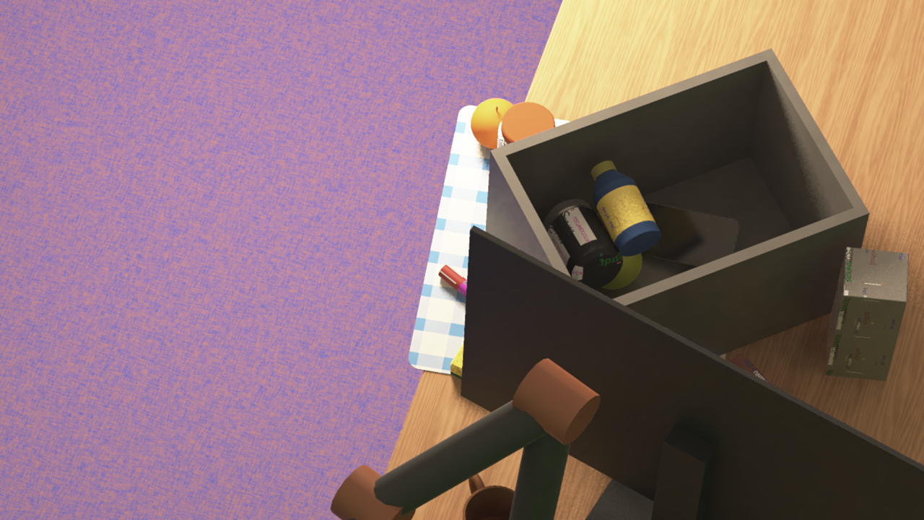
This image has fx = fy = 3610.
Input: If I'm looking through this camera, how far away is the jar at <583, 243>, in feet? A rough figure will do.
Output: Approximately 14 feet
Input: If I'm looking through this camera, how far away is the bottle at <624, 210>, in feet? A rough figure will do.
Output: Approximately 14 feet
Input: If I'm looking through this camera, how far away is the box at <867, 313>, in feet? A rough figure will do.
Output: Approximately 14 feet
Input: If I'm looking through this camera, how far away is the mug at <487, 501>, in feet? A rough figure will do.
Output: Approximately 14 feet
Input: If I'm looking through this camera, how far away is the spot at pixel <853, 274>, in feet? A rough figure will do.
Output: Approximately 14 feet
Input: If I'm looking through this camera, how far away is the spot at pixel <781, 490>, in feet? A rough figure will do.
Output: Approximately 13 feet
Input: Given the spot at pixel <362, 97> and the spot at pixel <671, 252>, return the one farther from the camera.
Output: The spot at pixel <362, 97>
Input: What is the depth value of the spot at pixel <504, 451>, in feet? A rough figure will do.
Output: Approximately 12 feet
